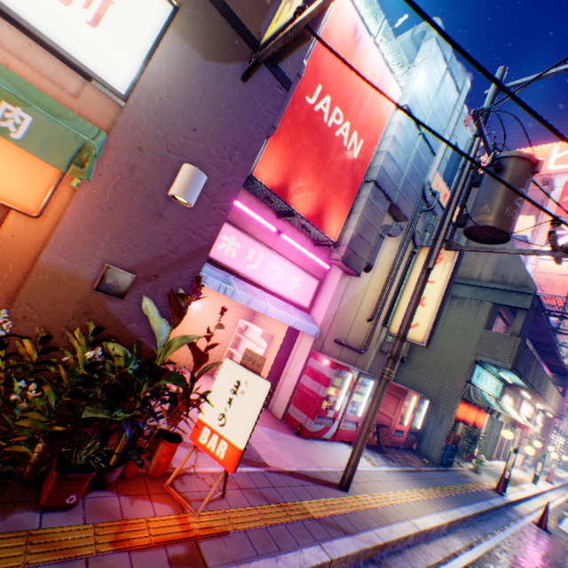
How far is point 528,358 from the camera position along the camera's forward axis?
1163 centimetres

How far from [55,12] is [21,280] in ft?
8.84

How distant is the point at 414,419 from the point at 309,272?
25.9ft

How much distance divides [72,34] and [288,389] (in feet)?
25.9

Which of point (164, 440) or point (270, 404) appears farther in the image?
point (270, 404)

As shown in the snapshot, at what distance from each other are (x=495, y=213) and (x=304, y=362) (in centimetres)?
559

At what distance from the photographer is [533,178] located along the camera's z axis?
2997cm

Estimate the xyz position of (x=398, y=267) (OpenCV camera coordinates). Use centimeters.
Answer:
(392, -56, 975)

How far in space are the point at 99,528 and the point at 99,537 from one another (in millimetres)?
96

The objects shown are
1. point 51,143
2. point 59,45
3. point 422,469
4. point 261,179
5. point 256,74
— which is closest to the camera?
point 51,143

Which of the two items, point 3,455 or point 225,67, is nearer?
point 3,455

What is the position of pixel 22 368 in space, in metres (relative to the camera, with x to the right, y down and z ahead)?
(-2.58, 0.84, 2.81)

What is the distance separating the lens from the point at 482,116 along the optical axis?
257 inches

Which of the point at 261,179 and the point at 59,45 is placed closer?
the point at 59,45

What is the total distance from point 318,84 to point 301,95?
0.60 meters

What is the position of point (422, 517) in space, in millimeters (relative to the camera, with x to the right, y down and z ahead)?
(2827, 4760, 5781)

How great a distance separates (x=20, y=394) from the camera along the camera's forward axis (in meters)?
2.34

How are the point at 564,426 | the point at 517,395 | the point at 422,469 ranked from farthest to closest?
the point at 564,426
the point at 517,395
the point at 422,469

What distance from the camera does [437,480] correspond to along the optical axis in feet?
28.2

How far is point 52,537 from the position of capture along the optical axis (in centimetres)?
242

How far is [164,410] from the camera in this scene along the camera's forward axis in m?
3.54

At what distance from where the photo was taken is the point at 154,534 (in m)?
2.87

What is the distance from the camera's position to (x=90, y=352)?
2.61m
